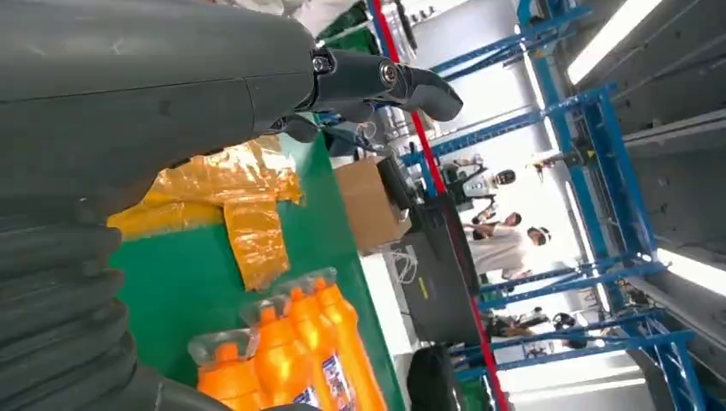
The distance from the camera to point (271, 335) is 42 cm.
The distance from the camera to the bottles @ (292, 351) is 42 cm.
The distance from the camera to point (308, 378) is 44 cm.
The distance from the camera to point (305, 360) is 44 cm.
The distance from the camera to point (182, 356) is 35 cm.
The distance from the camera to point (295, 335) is 46 cm.
